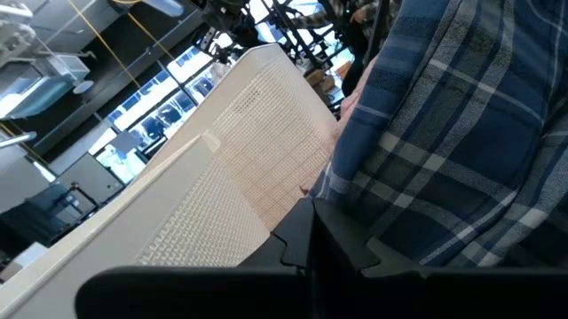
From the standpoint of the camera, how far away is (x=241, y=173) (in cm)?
33.8

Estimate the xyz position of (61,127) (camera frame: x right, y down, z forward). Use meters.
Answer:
(-3.297, -0.514, 4.160)

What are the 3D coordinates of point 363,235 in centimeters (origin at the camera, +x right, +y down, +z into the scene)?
(1.9, 1.9, 7.3)

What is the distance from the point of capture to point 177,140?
313 millimetres

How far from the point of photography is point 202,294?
0.035m

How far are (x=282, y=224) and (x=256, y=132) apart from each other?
0.860ft

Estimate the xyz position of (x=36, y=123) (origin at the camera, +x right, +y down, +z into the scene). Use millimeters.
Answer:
(-3613, -559, 4105)

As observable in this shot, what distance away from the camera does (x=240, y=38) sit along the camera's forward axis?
0.816m

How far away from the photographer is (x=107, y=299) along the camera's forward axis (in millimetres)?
36

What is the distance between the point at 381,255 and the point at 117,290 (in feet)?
0.164

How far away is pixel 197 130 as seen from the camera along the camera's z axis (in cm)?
31.7

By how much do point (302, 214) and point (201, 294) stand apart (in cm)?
5.3

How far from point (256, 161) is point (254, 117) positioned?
0.051m

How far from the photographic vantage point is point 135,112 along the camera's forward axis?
420.1 cm

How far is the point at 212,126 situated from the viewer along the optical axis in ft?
1.053

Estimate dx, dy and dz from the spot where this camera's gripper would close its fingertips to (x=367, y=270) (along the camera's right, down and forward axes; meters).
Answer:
(0.006, 0.002, -0.053)

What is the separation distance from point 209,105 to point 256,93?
0.055m

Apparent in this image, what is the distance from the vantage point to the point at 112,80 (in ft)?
13.856

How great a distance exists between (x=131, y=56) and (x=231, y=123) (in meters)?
4.709
